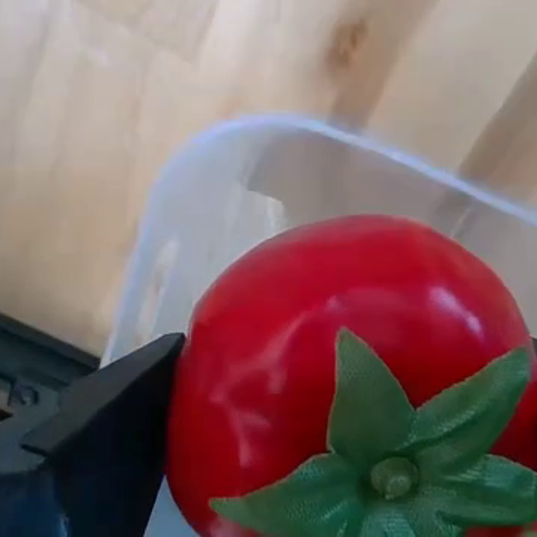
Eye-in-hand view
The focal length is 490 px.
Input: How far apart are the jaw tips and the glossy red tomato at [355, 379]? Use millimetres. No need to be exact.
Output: roughly 43 mm
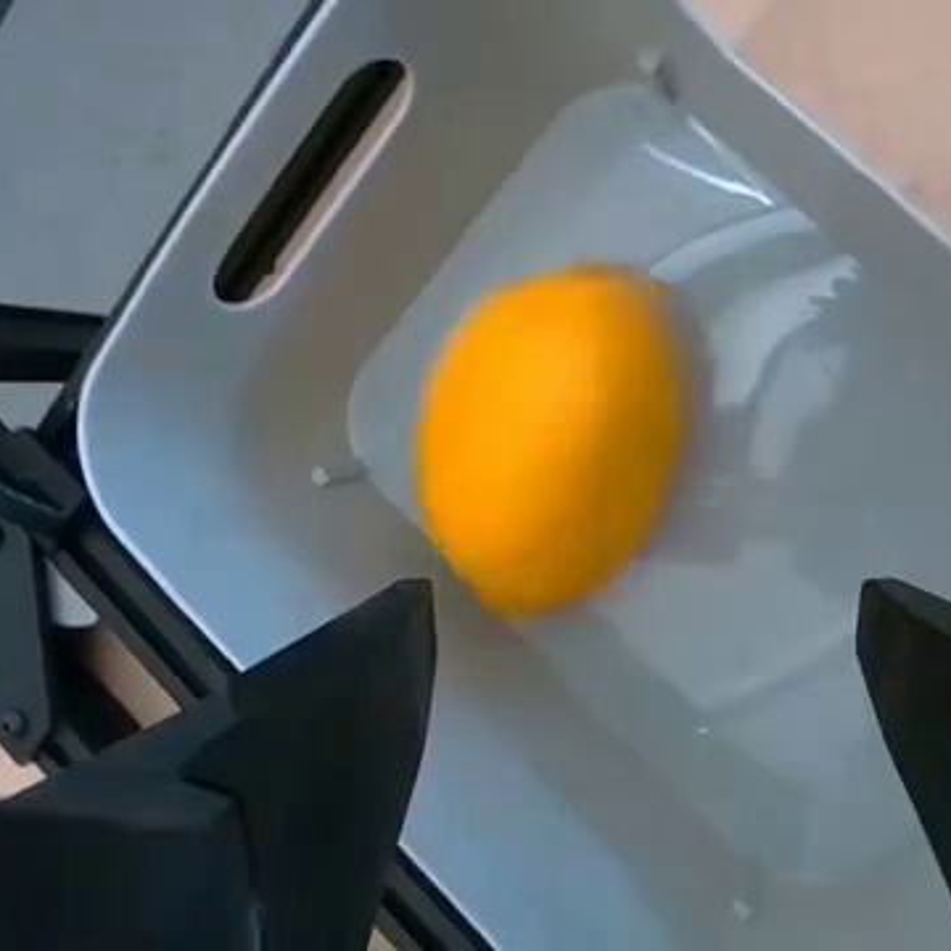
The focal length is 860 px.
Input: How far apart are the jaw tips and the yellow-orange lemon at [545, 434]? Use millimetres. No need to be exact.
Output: roughly 67 mm
